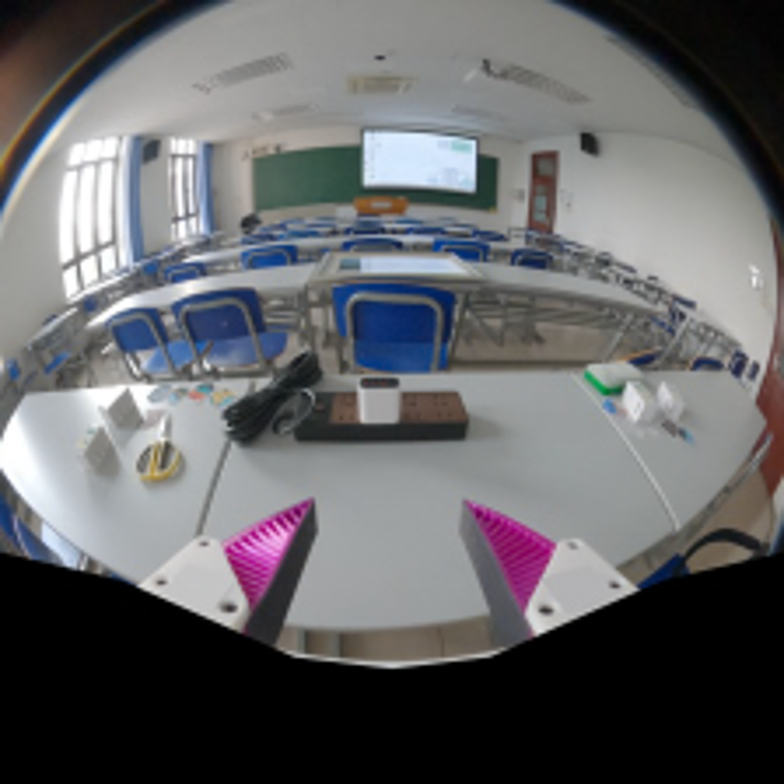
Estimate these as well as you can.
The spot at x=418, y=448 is 0.0 centimetres above the tabletop.
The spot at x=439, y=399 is 2.9 centimetres above the tabletop.
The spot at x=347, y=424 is 2.8 centimetres above the tabletop.
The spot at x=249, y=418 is 3.5 centimetres above the tabletop.
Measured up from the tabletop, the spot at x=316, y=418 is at 3.0 centimetres.
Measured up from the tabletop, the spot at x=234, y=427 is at 3.3 centimetres.
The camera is 28.3 centimetres above the tabletop.
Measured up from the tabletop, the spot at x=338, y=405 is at 2.9 centimetres.
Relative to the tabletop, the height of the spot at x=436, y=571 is 0.0 centimetres.
